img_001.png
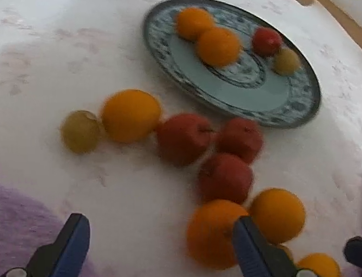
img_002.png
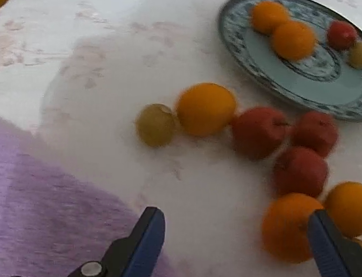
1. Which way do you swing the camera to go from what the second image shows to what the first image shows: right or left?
Right.
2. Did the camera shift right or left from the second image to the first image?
Right.
